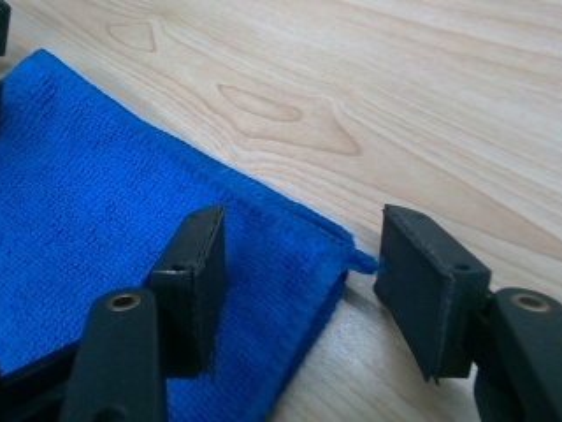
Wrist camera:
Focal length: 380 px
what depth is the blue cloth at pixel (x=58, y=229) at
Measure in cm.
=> 10.2 cm
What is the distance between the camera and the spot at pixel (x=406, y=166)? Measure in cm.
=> 12.5 cm
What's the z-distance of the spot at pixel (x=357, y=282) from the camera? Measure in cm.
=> 11.0 cm
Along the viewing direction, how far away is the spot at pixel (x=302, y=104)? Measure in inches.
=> 5.5 in
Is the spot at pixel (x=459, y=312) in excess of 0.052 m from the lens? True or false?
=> true
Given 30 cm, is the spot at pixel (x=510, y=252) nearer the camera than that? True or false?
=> true
